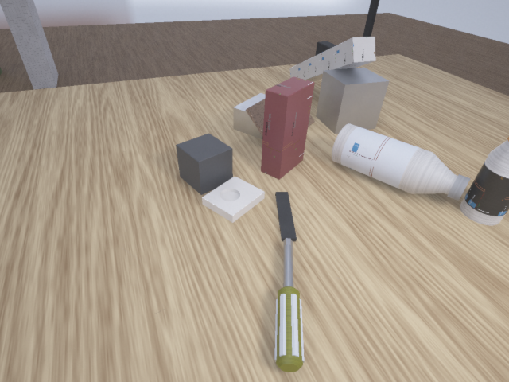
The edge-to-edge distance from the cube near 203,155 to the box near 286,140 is 45 millimetres.
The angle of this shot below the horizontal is 38 deg.
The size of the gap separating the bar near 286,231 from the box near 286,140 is 32 millimetres.
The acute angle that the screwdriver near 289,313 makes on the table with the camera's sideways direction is 86 deg.
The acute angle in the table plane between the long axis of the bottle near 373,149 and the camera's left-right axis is 40 deg.
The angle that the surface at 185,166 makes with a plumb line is 0 deg.
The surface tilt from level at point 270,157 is 90 deg.
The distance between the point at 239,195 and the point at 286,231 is 81 millimetres.
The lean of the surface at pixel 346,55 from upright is 0 deg.
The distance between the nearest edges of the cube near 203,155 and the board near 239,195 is 5 millimetres.
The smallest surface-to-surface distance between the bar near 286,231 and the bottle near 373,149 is 97 millimetres.
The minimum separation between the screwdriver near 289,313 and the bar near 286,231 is 9 millimetres.
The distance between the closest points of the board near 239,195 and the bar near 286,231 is 15 millimetres.
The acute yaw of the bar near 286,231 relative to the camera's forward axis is 4 deg.
